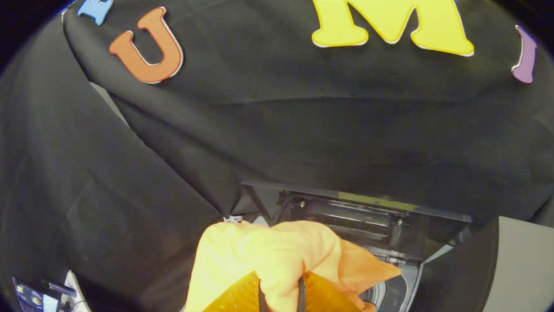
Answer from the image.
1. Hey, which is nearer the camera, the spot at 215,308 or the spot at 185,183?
The spot at 215,308 is closest.
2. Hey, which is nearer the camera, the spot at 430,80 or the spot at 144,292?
The spot at 430,80 is closest.
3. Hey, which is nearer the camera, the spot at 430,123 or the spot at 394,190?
The spot at 430,123 is closest.
